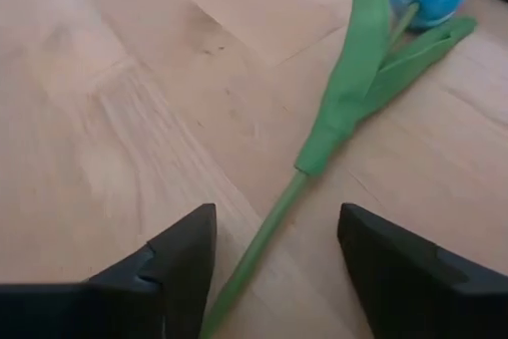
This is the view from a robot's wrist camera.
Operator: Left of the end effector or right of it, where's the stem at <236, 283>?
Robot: Left.
